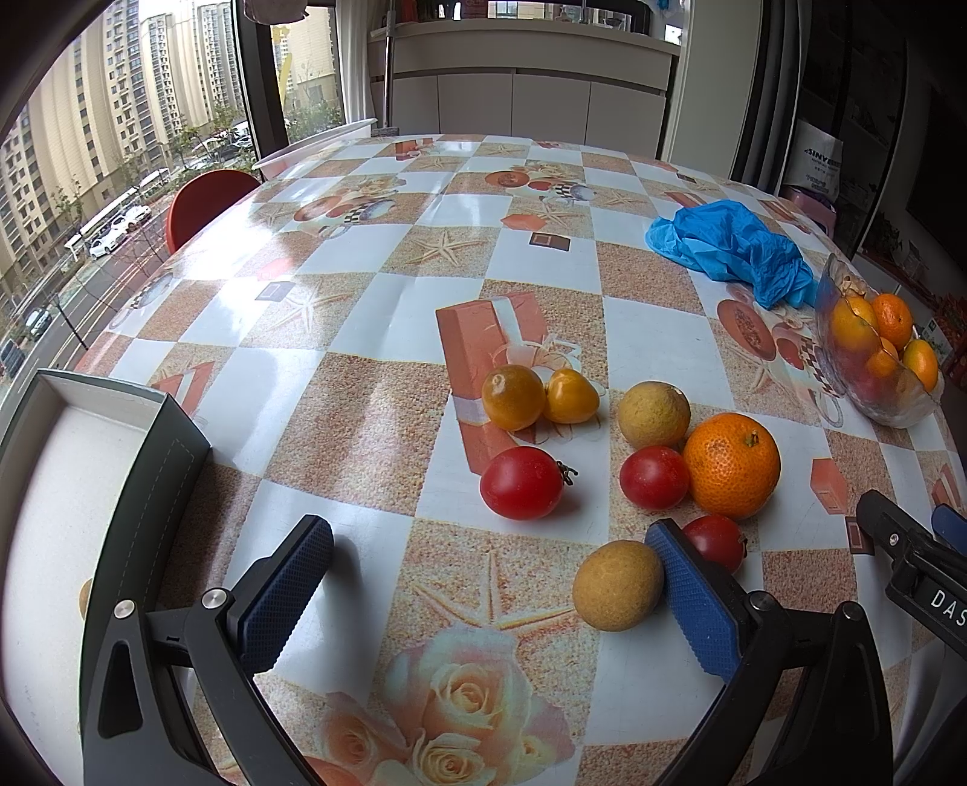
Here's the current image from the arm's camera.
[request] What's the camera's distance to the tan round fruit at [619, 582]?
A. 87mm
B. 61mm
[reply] A
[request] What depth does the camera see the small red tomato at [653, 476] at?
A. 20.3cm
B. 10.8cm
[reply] B
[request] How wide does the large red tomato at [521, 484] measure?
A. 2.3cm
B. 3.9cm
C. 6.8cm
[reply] A
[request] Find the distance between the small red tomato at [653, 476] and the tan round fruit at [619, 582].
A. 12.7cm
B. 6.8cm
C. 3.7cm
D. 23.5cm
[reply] C
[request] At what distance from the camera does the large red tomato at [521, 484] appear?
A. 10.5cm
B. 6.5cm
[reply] A
